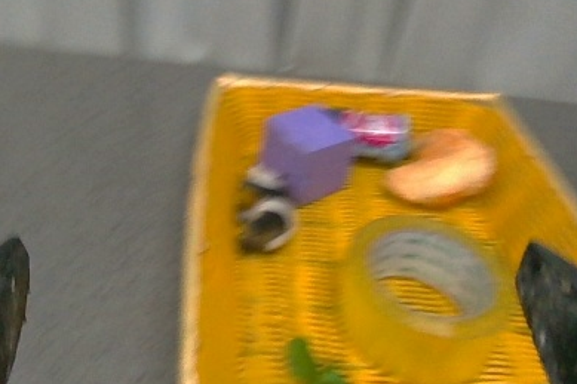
<question>As viewed from the wrist camera, by how much is the yellow basket at pixel (246,304) above or below the gripper's line?</question>
<answer>Down by 25.7 cm</answer>
<question>find the forward offset of the yellow basket at pixel (246,304) from the fingertips along the tool axis</question>
<answer>23.4 cm</answer>
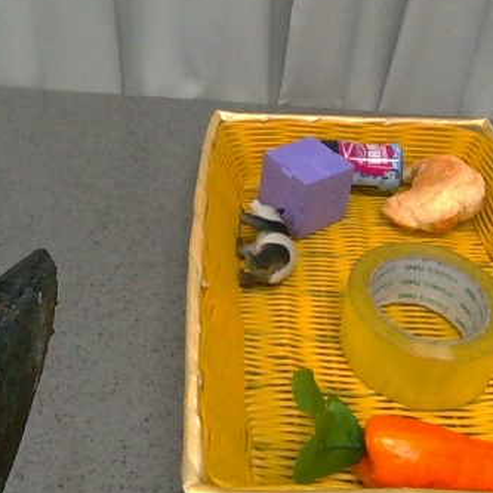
<question>As viewed from the wrist camera, by how much is the yellow basket at pixel (252,336) above or below the gripper's line?</question>
<answer>Down by 25.7 cm</answer>
<question>find the forward offset of the yellow basket at pixel (252,336) from the fingertips along the tool axis</question>
<answer>23.1 cm</answer>
